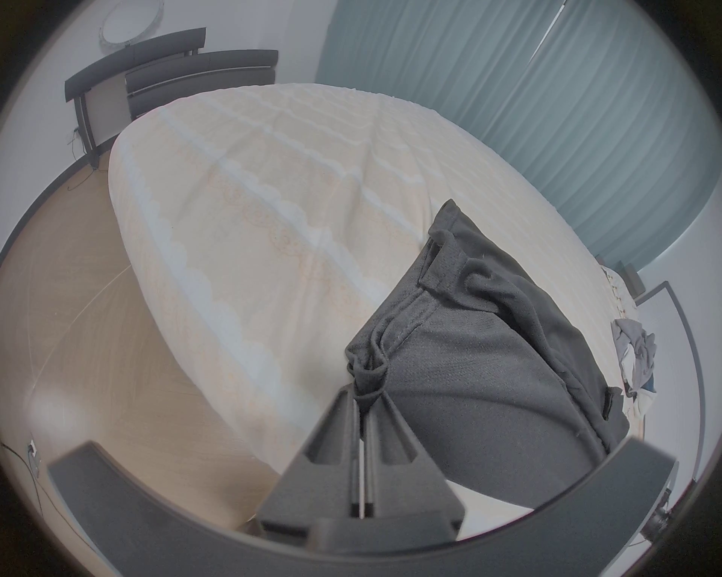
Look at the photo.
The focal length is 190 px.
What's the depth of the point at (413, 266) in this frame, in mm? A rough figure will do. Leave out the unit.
139

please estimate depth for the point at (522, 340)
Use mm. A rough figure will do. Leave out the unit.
133

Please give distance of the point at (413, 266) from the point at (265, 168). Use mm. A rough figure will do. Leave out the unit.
151

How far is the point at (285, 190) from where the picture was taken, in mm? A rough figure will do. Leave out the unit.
138

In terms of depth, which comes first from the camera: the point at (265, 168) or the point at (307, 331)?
point at (307, 331)

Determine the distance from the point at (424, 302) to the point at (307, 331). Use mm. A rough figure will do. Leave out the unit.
76

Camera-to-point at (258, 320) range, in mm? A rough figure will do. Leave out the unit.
92

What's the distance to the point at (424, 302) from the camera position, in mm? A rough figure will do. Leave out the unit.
126

